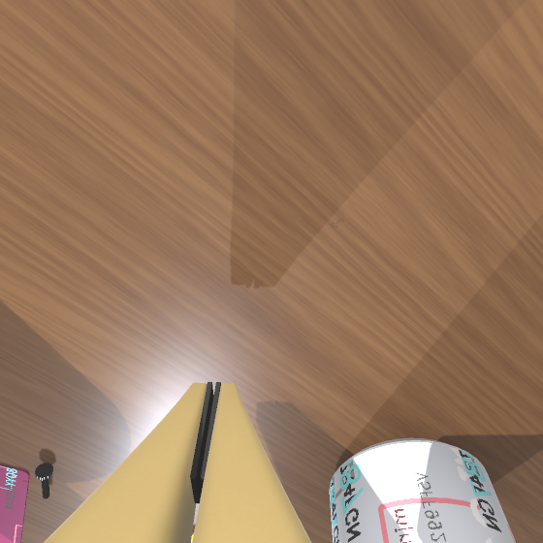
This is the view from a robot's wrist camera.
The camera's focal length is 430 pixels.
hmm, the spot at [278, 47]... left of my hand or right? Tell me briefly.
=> My answer: right.
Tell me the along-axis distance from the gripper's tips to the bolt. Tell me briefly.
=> 15mm more.
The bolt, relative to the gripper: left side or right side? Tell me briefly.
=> Left, I think.
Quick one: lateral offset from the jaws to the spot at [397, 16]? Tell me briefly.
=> About 45mm to the right, I think.
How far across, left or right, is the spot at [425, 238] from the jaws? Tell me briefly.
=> Roughly 61mm to the right for the spot at [425, 238].
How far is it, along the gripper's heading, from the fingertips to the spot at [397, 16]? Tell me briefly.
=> Approximately 23mm.
